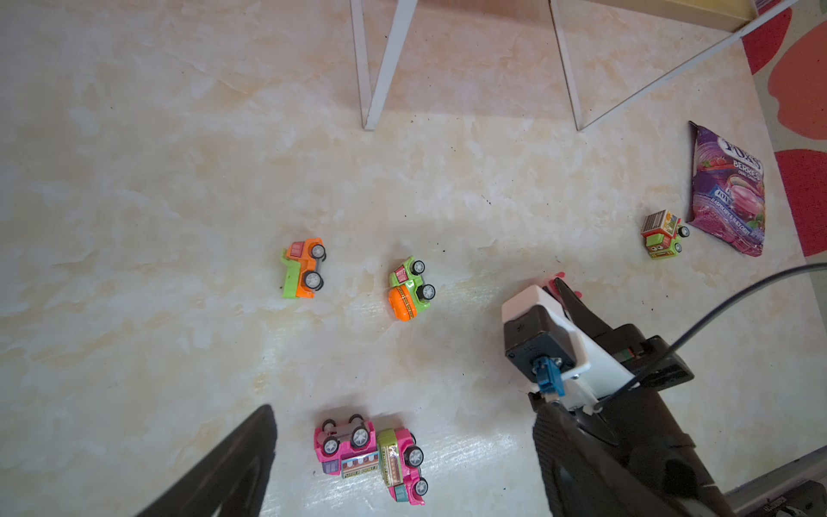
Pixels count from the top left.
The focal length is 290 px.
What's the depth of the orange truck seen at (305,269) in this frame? ~23.3 cm
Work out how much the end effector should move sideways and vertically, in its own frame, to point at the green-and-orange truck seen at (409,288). 0.4 cm to the right, 5.4 cm down
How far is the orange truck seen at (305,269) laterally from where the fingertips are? 8.0 cm to the left
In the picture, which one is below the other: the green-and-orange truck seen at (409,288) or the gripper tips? the gripper tips
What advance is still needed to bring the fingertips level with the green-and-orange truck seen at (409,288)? ~15.5 cm
